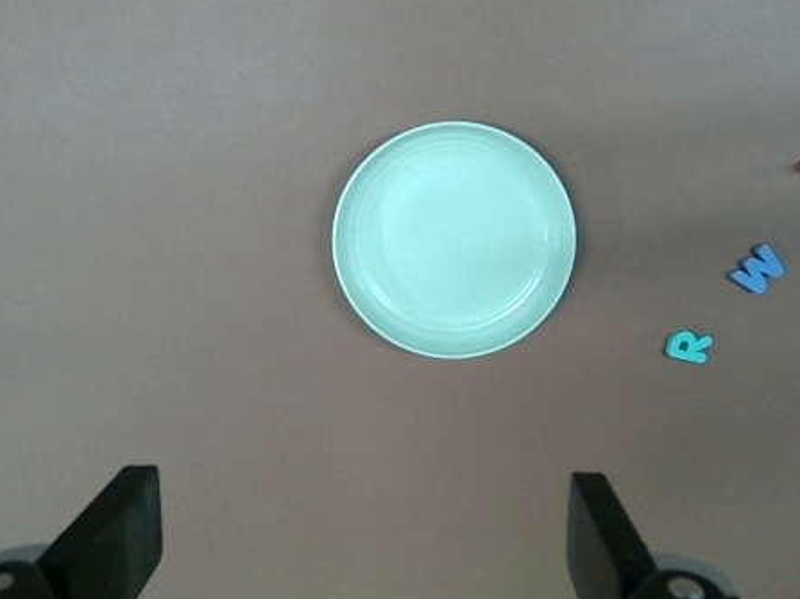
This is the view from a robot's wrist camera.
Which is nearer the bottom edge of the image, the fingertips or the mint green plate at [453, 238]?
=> The fingertips are nearer the bottom of the image than the mint green plate at [453, 238].
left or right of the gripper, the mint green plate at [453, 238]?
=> I'm going with right.
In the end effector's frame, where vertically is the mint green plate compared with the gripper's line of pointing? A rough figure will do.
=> Nudge it 3 centimeters up.
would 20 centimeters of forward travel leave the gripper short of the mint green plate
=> yep
